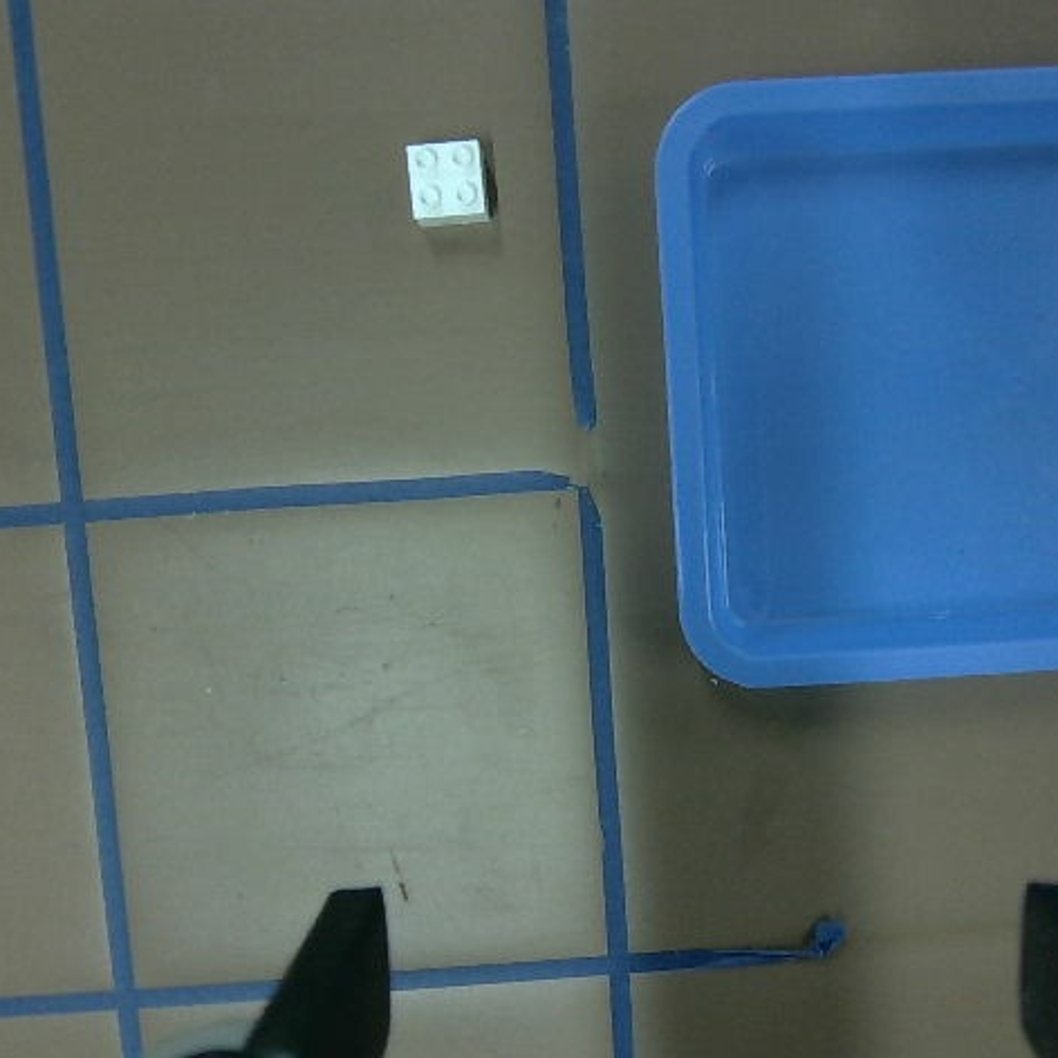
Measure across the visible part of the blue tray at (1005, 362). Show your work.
Physical size ~ 26.4 cm
Opposite edges: (995, 72), (1025, 668)
Apparent size = sqrt((1025 - 995)**2 + (668 - 72)**2) = 597 px
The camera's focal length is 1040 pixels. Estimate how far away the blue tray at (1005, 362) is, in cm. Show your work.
Depth = focal length * physical size / apparent size = 1040 * 26.4 / 597 = 46.0 cm
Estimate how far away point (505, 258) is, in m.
0.485
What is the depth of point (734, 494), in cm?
49.0
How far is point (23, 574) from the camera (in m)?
0.492
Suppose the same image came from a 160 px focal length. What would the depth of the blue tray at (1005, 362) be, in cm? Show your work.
Depth = focal length * physical size / apparent size = 160 * 26.4 / 597 = 7.1 cm
